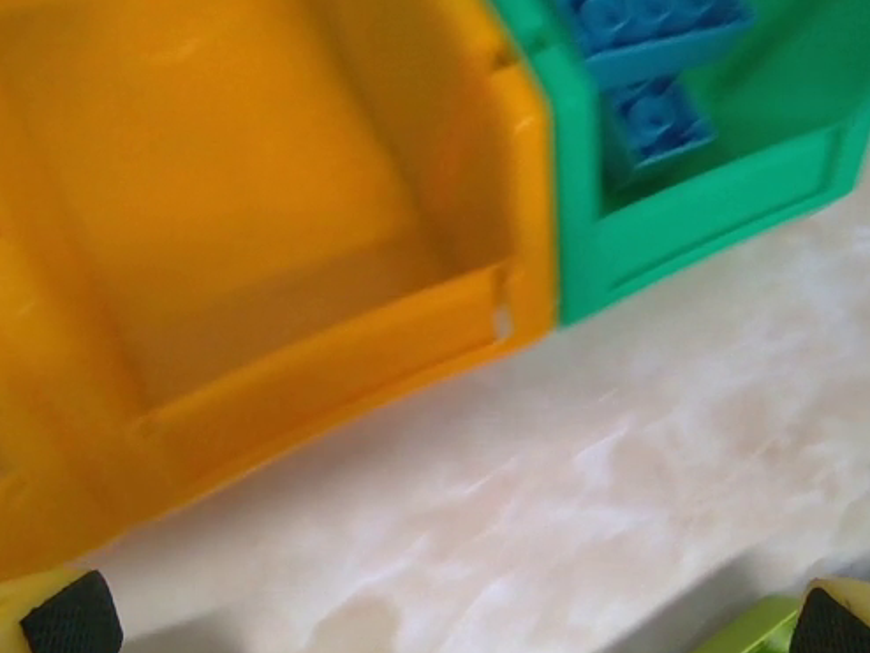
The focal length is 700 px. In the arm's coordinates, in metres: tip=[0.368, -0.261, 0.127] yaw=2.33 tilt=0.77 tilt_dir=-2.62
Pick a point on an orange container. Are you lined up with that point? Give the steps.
Orange container: pixel (247, 194)
Spot straight below the gripper: (363, 587)
Error right in the picture ≈ -0.042 m
Error up in the picture ≈ 0.117 m
Picture right, in the arm's axes = (cos(yaw), sin(yaw)) = (cos(2.33), sin(2.33)) = (-0.688, 0.725)
Picture up, in the arm's axes = (-sin(yaw), cos(yaw)) = (-0.725, -0.688)
Move = error right * picture right + error up * picture up = -0.042 * (-0.688, 0.725) + 0.117 * (-0.725, -0.688) = (-0.056, -0.111) m
New position = tip + move = (0.368, -0.261) + (-0.056, -0.111) = (0.312, -0.372) m
Length of the move = sqrt((-0.056)^2 + (-0.111)^2) = 0.124 m
Lined up (within 0.02 m)? 0.124 >= 0.02, so no
